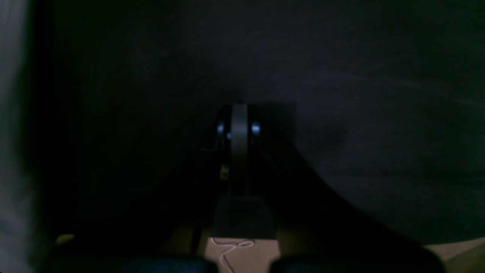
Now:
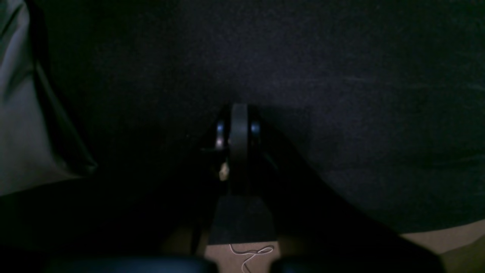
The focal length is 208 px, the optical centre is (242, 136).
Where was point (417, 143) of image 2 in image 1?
[451, 159]
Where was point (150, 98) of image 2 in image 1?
[184, 75]
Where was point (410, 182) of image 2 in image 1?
[435, 196]
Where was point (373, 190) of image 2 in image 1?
[398, 200]
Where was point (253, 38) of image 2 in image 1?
[310, 26]
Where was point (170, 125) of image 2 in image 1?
[201, 107]
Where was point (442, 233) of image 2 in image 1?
[453, 249]
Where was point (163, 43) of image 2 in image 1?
[210, 15]
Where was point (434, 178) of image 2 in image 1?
[459, 195]
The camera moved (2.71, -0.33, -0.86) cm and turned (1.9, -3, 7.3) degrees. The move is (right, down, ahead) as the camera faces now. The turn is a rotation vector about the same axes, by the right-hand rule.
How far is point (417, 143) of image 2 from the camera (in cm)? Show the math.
Match in image 1: (451, 159)
Lens distortion: small
Corrected for the turn = (451, 159) rotated by (-1.9, 3, -7.3) degrees = (476, 138)
Parallax in x = 476 - 417 = 59 px
Pixels from centre = 476 - 242 = 234 px
Depth = (focal length * move right - pixels from centre * move ahead) / parallax = (208 * 2.71 - 234 * (-0.86)) / 59 = (563.68 - (-201.24)) / 59 = 764.92 / 59 = 13.0 cm
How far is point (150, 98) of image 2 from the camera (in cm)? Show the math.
Match in image 1: (184, 75)
Lens distortion: small
Corrected for the turn = (184, 75) rotated by (-1.9, 3, -7.3) degrees = (189, 90)
Parallax in x = 189 - 150 = 39 px
Pixels from centre = 189 - 242 = -53 px
Depth = (focal length * move right - pixels from centre * move ahead) / parallax = (208 * 2.71 - (-53) * (-0.86)) / 39 = (563.68 - 45.58) / 39 = 518.1 / 39 = 13.3 cm
